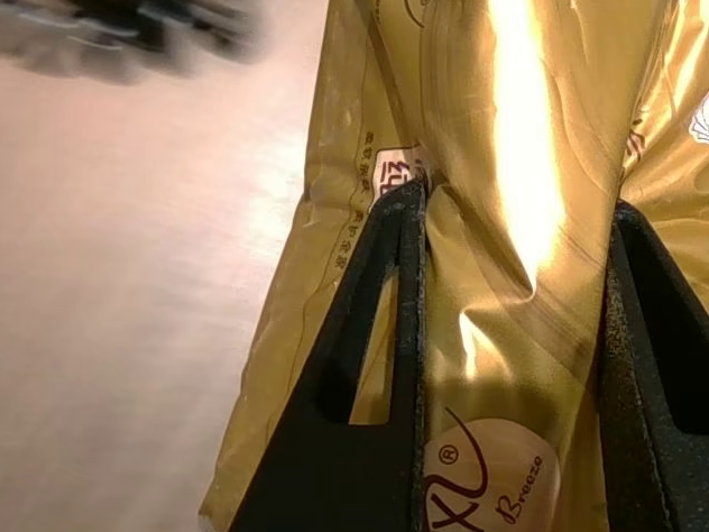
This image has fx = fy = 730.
Estimate how far the point at (56, 469) lies from the point at (36, 342) in the physical scene.
=> 4.6 cm
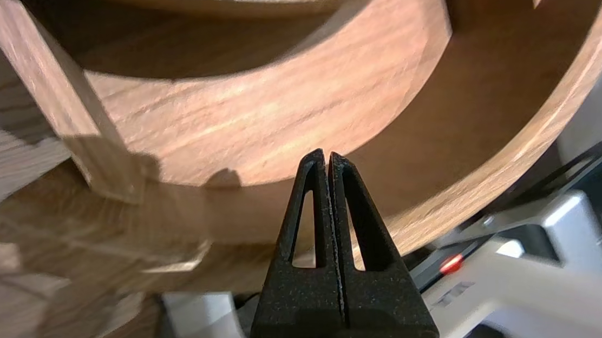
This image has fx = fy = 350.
Estimate how far the point at (511, 324) lies from the point at (522, 193) in the physical scene.
=> 18.3 cm
